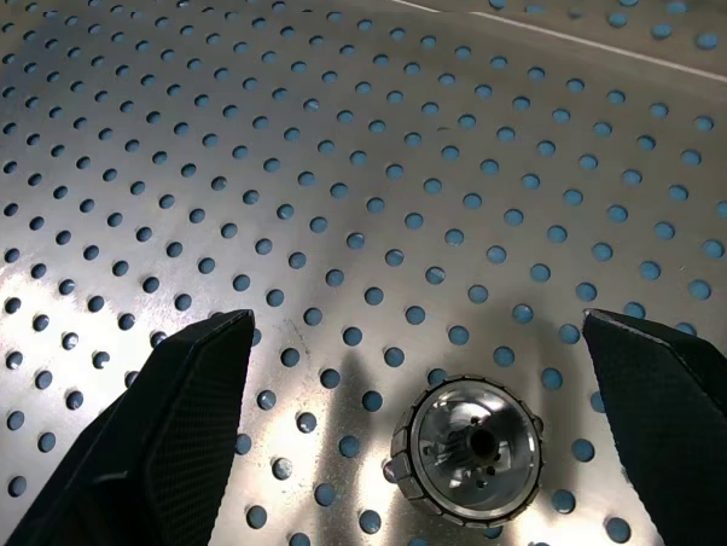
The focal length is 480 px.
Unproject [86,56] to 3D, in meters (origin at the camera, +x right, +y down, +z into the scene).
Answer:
(-0.130, -0.101, 0.220)

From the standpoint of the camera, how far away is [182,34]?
8.53 inches

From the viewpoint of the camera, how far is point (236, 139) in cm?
19.2

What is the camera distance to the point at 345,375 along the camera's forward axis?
6.02 inches

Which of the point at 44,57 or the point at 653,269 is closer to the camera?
the point at 653,269

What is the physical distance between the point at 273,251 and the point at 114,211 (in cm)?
6.8

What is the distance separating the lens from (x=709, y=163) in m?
0.169

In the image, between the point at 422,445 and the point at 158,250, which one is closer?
the point at 422,445

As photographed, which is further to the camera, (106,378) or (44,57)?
(44,57)

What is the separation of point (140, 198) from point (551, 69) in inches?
6.71

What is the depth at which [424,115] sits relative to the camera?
187mm

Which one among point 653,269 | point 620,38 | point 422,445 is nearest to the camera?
point 422,445

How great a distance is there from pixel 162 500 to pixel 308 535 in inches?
3.49

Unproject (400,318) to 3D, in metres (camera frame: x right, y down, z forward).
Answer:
(0.012, 0.015, 0.158)

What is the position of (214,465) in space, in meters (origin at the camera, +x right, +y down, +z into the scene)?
(-0.025, 0.032, 0.078)

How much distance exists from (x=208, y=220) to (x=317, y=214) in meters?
0.042

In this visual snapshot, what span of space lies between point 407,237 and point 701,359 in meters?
0.106

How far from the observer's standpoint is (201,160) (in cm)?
19.0

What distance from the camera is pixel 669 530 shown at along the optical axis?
73mm

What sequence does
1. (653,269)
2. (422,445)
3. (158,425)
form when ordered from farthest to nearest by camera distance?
(653,269) → (422,445) → (158,425)

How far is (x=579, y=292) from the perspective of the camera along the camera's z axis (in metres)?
0.157

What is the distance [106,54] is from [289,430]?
0.626ft

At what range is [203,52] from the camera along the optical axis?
21.1cm
